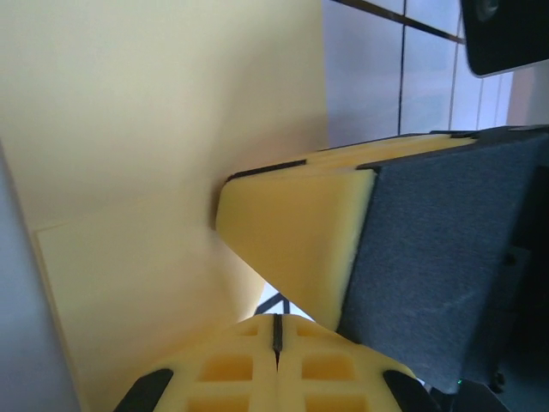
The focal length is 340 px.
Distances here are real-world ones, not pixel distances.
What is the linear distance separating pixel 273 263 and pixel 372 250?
0.074 ft

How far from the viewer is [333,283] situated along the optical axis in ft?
0.225

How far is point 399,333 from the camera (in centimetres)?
7.1

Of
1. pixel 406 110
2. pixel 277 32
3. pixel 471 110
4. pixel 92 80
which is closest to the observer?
pixel 92 80

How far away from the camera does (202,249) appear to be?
9.0 centimetres

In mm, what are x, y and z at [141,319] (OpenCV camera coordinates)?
(-31, 26, 79)

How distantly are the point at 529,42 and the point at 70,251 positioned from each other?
0.128m

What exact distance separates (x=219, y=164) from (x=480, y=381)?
8.3cm

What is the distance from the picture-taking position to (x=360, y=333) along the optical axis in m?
0.071

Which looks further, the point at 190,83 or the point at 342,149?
the point at 342,149

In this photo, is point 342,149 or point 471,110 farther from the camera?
point 471,110

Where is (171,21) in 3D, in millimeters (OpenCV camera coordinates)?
(-22, -41, 73)

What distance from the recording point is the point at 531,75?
1.586 feet

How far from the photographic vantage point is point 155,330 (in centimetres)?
8.3

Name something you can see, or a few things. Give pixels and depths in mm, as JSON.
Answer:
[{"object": "paper", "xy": [163, 129], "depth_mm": 76}]

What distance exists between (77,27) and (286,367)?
7.3 centimetres

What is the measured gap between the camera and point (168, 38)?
0.073 meters

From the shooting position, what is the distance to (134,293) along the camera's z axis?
7.7 cm
